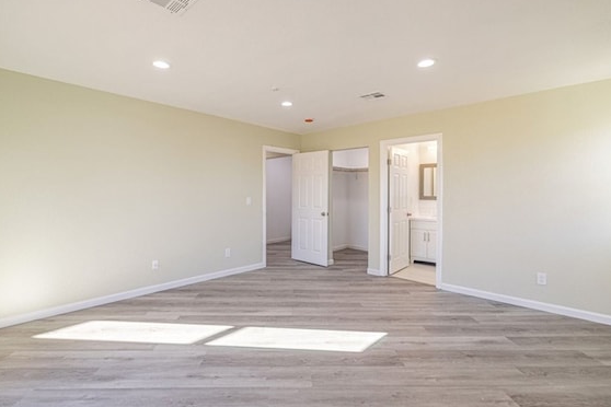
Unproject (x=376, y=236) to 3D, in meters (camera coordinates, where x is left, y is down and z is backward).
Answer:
(-1.16, 0.54, -4.74)

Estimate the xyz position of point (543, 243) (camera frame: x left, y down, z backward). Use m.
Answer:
(-2.74, 0.45, -3.40)

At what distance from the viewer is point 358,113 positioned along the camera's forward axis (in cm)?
419

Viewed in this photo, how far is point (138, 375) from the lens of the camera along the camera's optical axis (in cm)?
201

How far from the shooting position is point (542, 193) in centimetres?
338

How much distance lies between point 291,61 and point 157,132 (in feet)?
7.33

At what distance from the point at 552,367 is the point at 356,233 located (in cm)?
482

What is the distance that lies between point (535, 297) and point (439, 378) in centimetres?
221

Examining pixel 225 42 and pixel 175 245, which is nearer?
pixel 225 42

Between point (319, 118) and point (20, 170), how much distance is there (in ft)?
12.2

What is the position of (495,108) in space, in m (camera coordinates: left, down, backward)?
(-2.38, -1.20, -3.61)

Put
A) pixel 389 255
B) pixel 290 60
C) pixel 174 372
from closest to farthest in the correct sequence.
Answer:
pixel 174 372
pixel 290 60
pixel 389 255

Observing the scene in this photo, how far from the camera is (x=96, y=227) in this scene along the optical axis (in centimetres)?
320

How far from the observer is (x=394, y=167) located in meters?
4.83

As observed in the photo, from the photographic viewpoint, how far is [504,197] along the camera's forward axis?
3605 mm

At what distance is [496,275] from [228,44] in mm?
4018

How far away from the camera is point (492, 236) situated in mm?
3708

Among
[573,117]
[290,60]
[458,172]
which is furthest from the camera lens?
[458,172]

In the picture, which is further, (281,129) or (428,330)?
(281,129)

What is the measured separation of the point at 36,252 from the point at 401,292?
4.28m

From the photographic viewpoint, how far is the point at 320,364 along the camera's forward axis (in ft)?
7.26

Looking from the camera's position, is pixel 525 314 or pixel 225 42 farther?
pixel 525 314

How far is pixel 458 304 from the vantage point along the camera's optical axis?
11.6ft
